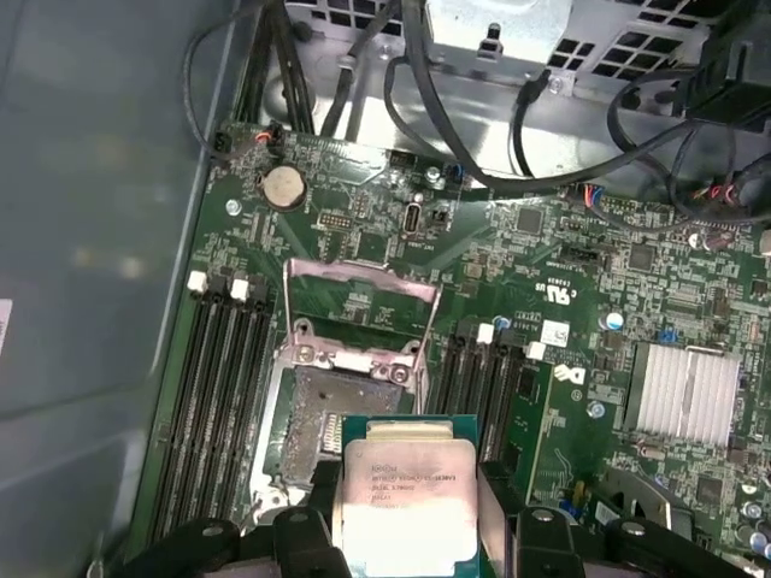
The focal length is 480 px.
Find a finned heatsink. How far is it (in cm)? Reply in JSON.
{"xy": [683, 388], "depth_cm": 22.5}
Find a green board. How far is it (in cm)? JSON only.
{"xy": [536, 264], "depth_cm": 23.7}
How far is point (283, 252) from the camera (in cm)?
23.8
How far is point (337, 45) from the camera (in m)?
0.26
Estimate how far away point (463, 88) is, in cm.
25.6
